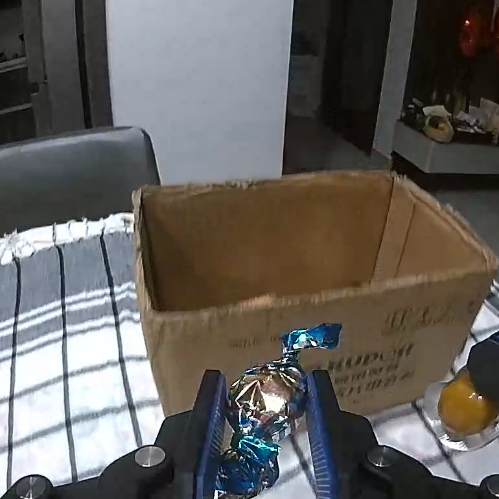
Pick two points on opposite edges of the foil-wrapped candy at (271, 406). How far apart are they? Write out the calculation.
Physical size ≈ 2.2 cm
Edges: (230, 388), (298, 419)
Size in the image = sqrt((298 - 230)^2 + (419 - 388)^2) = 75 px
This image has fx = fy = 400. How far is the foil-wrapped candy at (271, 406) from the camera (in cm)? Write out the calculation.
Depth = focal length * physical size / size in the image = 400 * 2.2 / 75 = 11.7 cm
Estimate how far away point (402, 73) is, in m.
2.184
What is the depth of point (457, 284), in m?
0.231
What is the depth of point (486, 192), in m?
2.458
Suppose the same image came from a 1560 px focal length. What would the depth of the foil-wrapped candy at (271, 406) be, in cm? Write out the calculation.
Depth = focal length * physical size / size in the image = 1560 * 2.2 / 75 = 45.8 cm
